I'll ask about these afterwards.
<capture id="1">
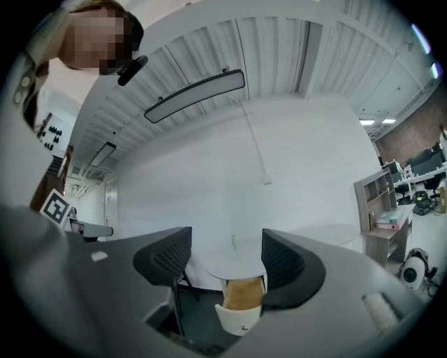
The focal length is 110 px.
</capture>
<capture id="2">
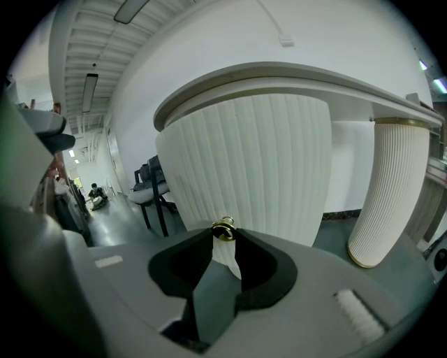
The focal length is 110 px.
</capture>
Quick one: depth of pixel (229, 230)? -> About 0.101 meters.
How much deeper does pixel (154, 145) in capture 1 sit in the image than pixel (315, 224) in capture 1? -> About 0.849 meters.
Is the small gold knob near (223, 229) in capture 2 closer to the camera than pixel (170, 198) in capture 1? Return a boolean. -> True
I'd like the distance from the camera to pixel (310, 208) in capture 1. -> About 0.874 meters.
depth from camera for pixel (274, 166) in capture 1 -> About 1.075 meters.
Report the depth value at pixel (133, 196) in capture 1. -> About 1.539 meters.
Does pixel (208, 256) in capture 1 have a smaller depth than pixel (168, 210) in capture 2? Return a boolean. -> True
